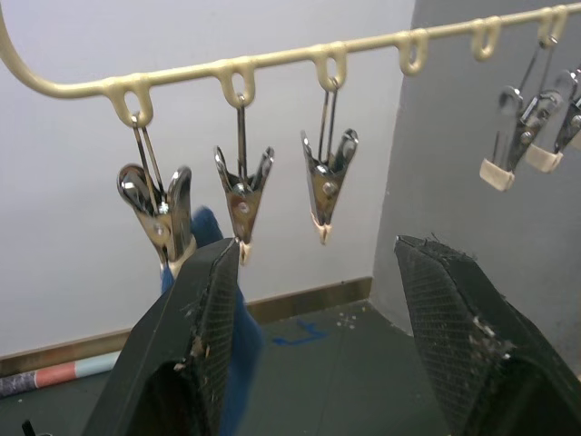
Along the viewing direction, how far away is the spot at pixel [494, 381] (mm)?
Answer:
60 millimetres.
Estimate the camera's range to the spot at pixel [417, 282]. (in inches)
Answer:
About 3.5 inches.
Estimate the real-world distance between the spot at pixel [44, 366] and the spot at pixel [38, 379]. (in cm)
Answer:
It's about 3.1 centimetres.
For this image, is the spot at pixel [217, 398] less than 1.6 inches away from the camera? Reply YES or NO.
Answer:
NO
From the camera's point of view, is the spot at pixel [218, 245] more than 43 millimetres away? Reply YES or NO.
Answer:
YES
